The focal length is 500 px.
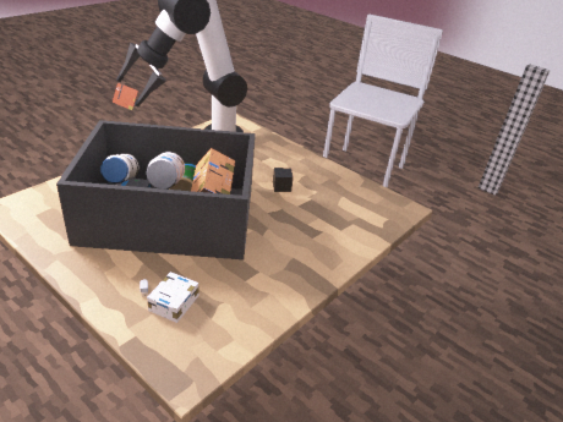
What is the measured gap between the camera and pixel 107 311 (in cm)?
98.5

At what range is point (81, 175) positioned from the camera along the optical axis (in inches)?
44.69

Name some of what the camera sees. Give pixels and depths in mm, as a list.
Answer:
- box (213, 174): 1173 mm
- jar (165, 170): 1117 mm

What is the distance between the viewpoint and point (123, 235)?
3.636 feet

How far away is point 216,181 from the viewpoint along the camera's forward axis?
116.6cm

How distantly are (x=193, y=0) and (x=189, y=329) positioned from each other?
77.0 cm

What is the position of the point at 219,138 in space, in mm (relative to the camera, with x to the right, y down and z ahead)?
(-160, -186, 1286)

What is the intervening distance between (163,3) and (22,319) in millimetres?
1382

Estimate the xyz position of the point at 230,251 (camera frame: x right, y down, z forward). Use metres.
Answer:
(-0.116, 0.092, 1.132)

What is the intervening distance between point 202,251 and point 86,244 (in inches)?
10.43

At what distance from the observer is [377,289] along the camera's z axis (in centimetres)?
226.8

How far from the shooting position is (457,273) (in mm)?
2409

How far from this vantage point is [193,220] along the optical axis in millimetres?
1082

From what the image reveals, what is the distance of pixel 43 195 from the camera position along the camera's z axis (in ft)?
4.182

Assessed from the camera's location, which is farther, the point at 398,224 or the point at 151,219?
the point at 398,224

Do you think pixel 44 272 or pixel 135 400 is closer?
pixel 44 272

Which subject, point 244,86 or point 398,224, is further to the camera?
point 244,86

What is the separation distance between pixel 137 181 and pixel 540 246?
2.204 meters
